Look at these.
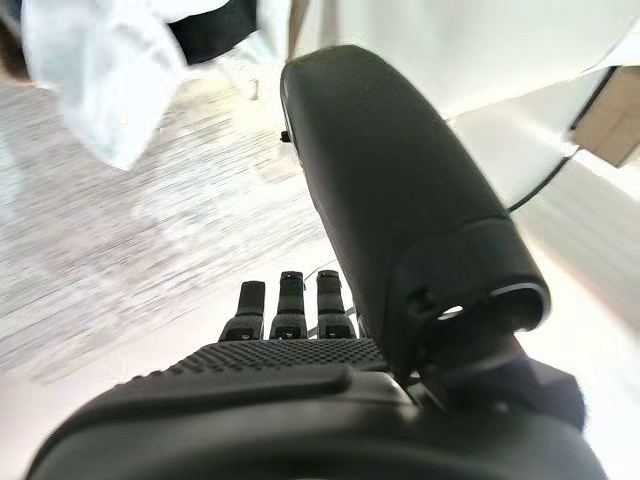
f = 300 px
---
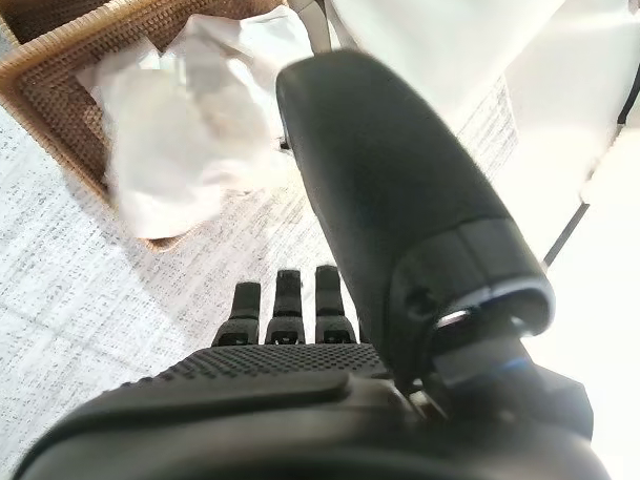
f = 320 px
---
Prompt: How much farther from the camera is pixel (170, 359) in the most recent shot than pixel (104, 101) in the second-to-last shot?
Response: 54.3cm.

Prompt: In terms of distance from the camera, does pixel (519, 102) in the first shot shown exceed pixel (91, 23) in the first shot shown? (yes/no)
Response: Yes.

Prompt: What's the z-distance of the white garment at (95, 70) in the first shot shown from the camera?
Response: 44.1cm.

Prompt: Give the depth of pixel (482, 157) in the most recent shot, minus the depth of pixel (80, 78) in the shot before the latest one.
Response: 124.8cm.

